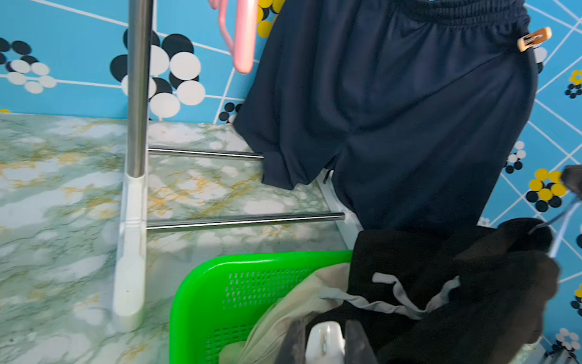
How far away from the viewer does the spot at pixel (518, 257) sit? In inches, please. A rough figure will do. 9 inches
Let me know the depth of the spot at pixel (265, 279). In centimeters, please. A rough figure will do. 40 centimeters
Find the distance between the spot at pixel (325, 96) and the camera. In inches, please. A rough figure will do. 20 inches
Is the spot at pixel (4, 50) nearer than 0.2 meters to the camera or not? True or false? False
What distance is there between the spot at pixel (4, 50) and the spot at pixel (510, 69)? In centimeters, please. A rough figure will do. 72 centimeters
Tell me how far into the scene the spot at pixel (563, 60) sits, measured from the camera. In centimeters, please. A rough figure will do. 59 centimeters
